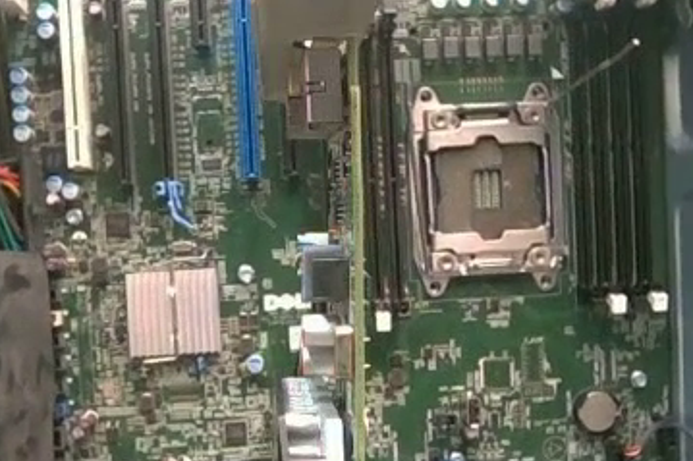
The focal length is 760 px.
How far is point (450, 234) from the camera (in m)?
0.37
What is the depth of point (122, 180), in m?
0.37
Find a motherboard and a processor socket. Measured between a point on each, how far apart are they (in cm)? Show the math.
Motherboard: pixel (190, 222), depth ≈ 37.3 cm
Processor socket: pixel (485, 161), depth ≈ 37.4 cm
Difference across the image ≈ 14.8 cm
Depth difference = 37.4 - 37.3 = 0.1 cm
Straight-line distance = √(difference across the image² + depth difference²) = √(14.8² + 0.1²) = 14.8 cm
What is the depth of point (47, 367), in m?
0.34
